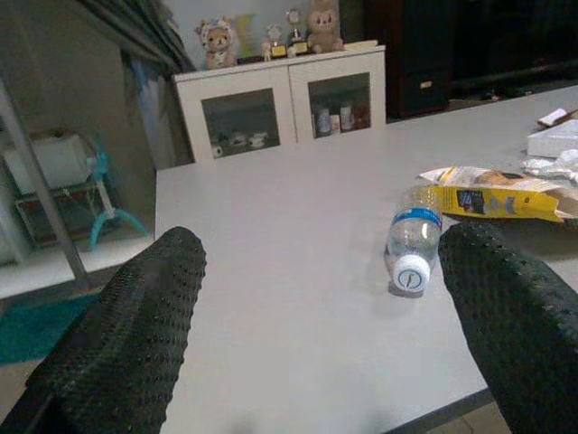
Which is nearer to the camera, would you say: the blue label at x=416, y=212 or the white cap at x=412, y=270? the white cap
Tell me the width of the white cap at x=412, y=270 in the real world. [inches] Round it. approx. 1in
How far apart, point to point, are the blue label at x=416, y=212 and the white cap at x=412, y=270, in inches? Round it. approx. 3in
